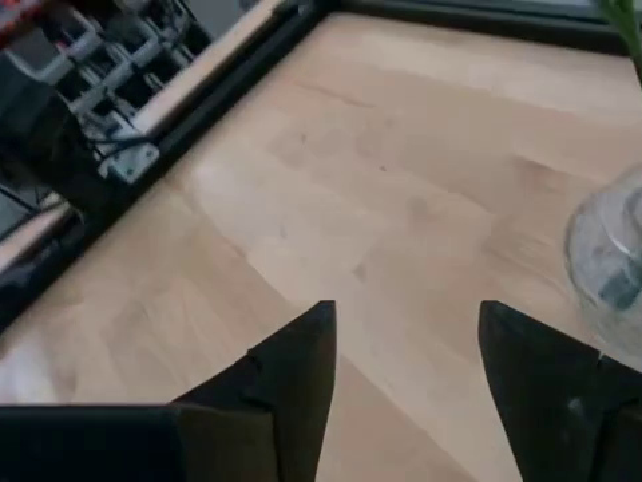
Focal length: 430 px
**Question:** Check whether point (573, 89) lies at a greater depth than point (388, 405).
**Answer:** Yes

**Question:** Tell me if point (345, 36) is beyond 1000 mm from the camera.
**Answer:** No

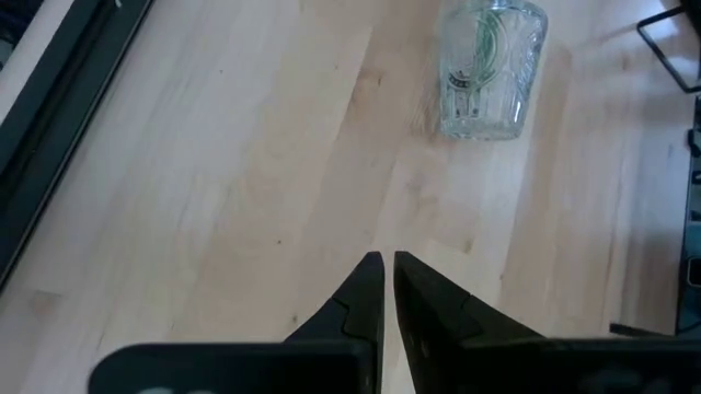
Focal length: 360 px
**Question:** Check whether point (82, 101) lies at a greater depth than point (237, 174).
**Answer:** No

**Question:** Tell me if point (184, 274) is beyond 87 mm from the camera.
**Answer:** Yes

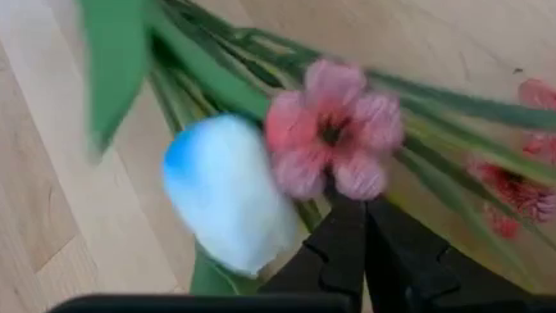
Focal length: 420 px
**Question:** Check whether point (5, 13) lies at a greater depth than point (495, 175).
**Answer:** Yes

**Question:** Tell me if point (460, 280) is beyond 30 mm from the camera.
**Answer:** Yes

